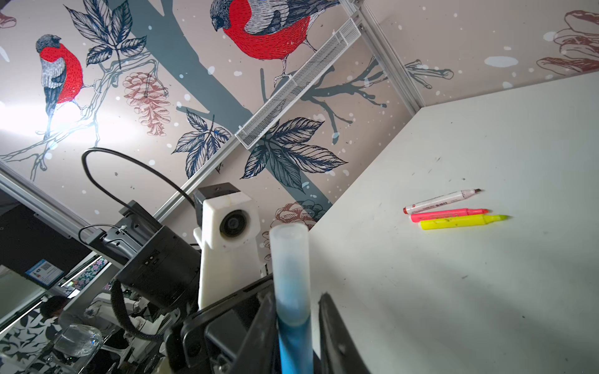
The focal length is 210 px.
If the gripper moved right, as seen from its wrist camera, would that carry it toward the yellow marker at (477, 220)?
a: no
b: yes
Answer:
b
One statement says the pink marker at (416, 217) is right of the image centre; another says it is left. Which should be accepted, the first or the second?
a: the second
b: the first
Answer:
b
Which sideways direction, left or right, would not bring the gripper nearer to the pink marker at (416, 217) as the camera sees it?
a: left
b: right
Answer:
a
